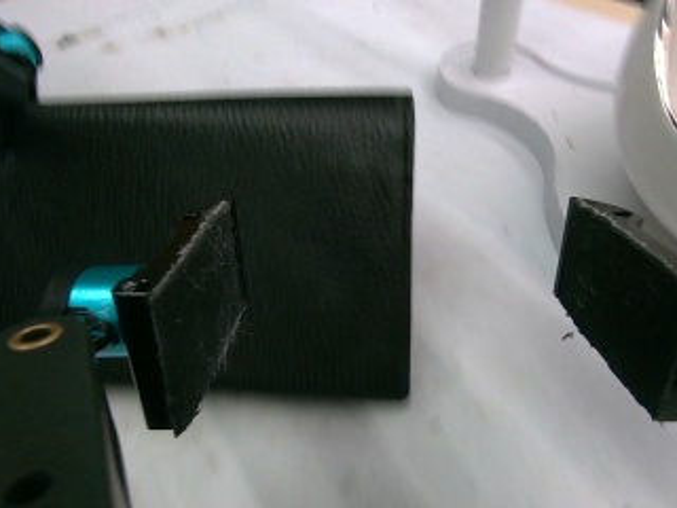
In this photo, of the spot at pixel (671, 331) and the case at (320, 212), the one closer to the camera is the spot at pixel (671, 331).
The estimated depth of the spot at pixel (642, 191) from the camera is 14.0 centimetres.
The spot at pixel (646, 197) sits 14.0 centimetres from the camera.
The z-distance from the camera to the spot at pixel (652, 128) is 12.4 centimetres.
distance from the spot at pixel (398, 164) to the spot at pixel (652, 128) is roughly 7.2 centimetres
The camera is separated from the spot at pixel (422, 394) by 14.9 centimetres.
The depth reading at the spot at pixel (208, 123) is 13.8 centimetres.
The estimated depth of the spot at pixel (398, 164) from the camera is 13.0 centimetres.
